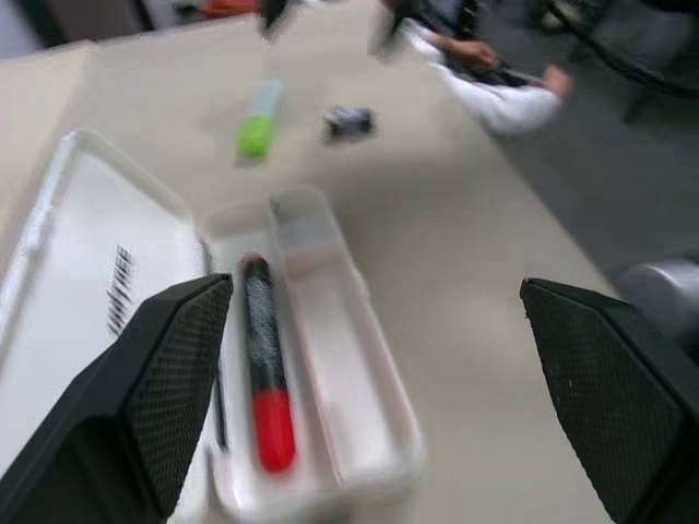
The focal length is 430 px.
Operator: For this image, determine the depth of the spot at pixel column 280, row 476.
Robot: 17.6 cm
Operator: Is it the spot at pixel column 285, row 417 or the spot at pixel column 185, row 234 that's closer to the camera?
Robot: The spot at pixel column 285, row 417
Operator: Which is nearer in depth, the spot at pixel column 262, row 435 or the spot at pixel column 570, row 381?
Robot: The spot at pixel column 570, row 381
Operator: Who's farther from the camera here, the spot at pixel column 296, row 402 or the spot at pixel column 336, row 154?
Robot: The spot at pixel column 336, row 154
